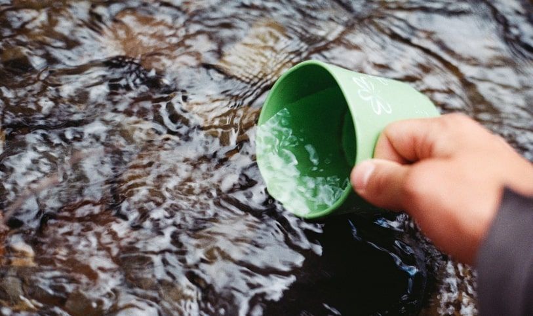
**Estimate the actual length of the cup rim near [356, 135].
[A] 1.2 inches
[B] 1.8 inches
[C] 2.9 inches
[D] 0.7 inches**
C

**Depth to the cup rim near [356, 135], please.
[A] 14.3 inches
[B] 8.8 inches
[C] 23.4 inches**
A

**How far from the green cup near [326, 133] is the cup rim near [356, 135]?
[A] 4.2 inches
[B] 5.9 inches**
A

